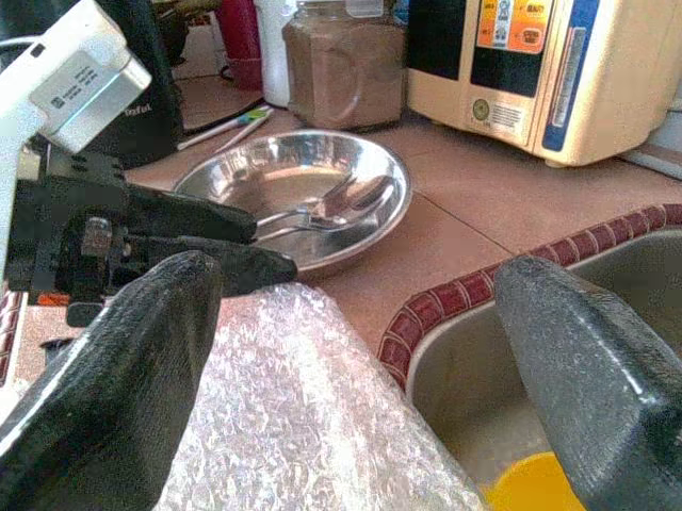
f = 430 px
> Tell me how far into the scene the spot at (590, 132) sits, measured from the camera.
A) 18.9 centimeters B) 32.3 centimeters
B)
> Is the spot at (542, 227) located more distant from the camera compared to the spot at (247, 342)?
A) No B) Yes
B)
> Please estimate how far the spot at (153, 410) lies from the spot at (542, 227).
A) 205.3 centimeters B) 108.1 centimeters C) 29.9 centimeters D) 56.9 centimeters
C)
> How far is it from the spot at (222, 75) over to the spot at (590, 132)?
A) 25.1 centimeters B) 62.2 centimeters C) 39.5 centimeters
B)
